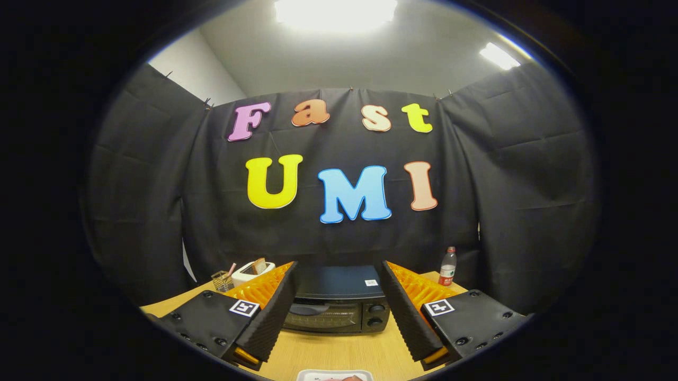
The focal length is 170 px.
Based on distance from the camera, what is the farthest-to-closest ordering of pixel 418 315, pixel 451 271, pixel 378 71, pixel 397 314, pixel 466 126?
1. pixel 378 71
2. pixel 466 126
3. pixel 451 271
4. pixel 397 314
5. pixel 418 315

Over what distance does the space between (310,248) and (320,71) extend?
7.894 ft

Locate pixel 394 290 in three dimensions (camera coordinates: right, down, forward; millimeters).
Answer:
(36, 74, 101)

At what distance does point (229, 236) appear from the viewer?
2.610ft

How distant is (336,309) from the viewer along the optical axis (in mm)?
316

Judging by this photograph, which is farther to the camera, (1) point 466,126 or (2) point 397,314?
(1) point 466,126

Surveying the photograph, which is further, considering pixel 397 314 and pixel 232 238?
pixel 232 238

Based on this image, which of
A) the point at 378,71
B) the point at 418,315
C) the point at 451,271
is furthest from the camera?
the point at 378,71

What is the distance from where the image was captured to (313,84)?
6.321 ft

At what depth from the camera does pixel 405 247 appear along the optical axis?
2.722 ft

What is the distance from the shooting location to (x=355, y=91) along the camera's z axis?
1.010 m

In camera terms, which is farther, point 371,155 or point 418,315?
point 371,155

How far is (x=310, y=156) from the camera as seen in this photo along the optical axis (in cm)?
91.0

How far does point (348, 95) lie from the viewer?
0.999m

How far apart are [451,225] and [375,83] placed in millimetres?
2128

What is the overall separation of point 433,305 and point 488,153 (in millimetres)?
988

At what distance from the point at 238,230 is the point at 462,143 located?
141.4 centimetres

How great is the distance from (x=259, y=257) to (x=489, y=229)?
1203mm

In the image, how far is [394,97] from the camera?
1.001 metres

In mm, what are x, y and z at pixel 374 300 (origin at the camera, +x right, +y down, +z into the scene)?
(71, 266, 320)

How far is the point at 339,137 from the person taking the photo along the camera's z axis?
0.933 m

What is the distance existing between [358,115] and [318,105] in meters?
0.279

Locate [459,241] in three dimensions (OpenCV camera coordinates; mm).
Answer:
(648, 279, 783)
